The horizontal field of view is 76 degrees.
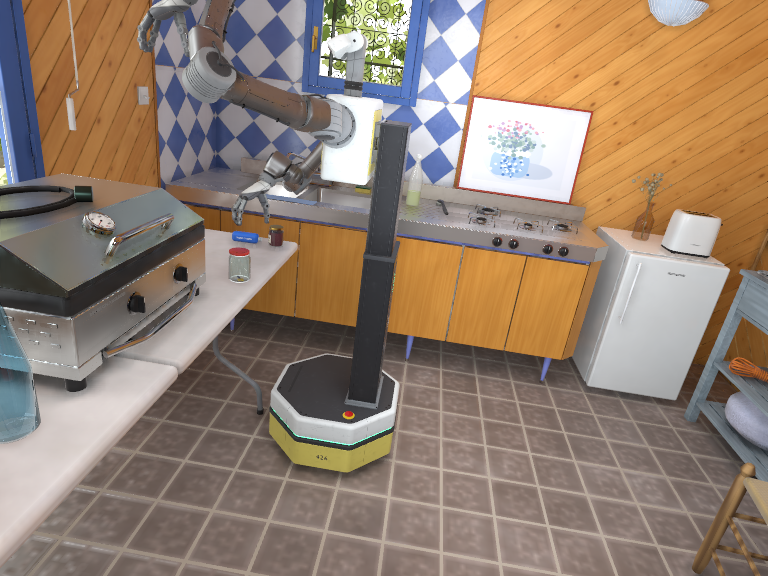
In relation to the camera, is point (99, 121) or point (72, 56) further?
point (99, 121)

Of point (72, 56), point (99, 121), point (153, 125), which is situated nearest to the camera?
point (72, 56)

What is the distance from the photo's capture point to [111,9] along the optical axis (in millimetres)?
2007

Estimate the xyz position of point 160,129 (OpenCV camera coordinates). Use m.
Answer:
(-1.140, -0.808, 2.497)

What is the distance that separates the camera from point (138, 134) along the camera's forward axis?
2325 mm

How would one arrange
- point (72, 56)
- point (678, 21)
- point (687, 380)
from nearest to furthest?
point (72, 56), point (678, 21), point (687, 380)

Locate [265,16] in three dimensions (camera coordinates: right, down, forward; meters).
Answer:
(-0.692, -1.585, 2.859)

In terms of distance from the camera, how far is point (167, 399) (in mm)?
2304

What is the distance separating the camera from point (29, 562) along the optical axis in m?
1.503

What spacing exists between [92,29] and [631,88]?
8.867 feet

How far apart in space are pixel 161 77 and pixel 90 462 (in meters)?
2.093

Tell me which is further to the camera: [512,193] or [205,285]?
[512,193]

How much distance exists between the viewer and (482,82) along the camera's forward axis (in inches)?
112.80

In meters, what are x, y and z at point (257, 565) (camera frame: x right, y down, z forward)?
(-0.410, 0.899, 1.587)

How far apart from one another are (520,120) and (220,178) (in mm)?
1812

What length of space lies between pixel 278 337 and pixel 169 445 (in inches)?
40.89

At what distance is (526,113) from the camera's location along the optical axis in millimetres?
2889

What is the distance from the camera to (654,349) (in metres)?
2.684

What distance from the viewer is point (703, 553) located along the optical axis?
1.735 meters

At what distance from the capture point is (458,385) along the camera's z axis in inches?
107.45

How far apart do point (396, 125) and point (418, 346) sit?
1738 mm

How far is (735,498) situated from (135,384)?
188.5cm

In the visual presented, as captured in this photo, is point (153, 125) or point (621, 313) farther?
point (621, 313)
